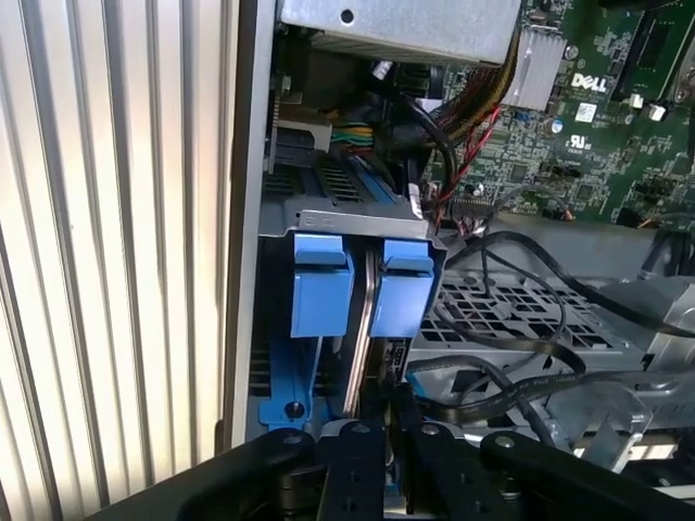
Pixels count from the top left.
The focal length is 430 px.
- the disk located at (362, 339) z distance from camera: 0.170m.
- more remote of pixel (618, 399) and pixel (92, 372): Pixel (92, 372).
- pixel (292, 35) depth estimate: 0.132m.
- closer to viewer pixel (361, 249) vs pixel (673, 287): Pixel (361, 249).
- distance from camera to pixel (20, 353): 0.299m.
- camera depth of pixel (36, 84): 0.240m.
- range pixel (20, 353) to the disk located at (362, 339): 0.271m.
